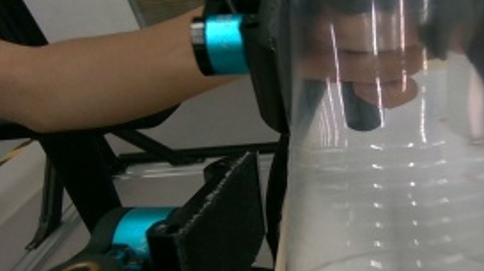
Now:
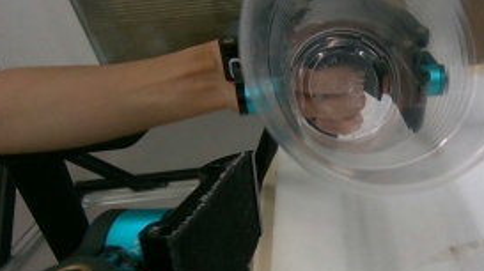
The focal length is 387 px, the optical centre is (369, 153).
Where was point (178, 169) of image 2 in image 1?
[213, 146]
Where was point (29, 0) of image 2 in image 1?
out of view
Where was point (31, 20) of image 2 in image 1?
out of view
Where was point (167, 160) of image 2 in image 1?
[205, 137]
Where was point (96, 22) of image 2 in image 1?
out of view
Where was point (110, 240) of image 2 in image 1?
on the gripper
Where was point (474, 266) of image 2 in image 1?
out of view
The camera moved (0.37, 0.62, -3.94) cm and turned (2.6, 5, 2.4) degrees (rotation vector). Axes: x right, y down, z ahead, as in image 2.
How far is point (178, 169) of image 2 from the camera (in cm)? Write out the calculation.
Same point in image 1: (213, 146)
Lens distortion: small
Without the rotation = (213, 146) rotated by (-2.6, -5, -2.4) degrees = (172, 171)
Disparity in x = 172 - 178 = -6 px, too small to triangulate
Depth by eye ~ 168.1 cm
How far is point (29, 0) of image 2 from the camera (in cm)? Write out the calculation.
Same point in image 1: out of view, so can't triangulate
Depth by eye ~ 197.8 cm
